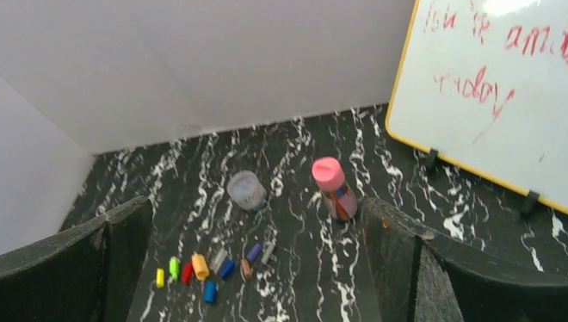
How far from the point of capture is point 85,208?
2.927 ft

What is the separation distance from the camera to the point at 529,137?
506 mm

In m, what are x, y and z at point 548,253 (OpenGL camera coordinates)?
(0.343, -0.120, -0.487)

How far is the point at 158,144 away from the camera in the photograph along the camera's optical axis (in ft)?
3.128

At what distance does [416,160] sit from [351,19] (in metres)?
0.267

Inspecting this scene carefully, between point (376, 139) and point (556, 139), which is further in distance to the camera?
point (376, 139)

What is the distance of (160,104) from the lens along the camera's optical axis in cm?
85.9

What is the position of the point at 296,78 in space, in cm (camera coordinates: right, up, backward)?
(2.5, 16.6, -75.4)

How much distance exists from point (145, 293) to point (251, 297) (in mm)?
220

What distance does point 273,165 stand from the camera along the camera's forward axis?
76.0cm

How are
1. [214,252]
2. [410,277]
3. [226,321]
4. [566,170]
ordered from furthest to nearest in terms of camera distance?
[214,252]
[226,321]
[566,170]
[410,277]

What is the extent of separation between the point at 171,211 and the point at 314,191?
314 mm

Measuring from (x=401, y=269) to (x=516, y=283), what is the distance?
48mm

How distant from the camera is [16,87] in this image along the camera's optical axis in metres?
0.874

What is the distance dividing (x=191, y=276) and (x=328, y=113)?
0.426m

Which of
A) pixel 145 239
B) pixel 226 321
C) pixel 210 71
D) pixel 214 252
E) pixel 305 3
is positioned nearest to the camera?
pixel 145 239

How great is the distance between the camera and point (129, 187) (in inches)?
34.80

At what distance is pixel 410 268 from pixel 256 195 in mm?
592

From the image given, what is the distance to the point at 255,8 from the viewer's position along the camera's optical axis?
65.1 cm

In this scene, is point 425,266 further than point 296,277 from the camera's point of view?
No

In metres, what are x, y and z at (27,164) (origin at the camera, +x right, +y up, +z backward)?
(-0.618, -0.009, -0.874)

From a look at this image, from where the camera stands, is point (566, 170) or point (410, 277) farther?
point (566, 170)

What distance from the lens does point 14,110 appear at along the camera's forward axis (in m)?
0.860
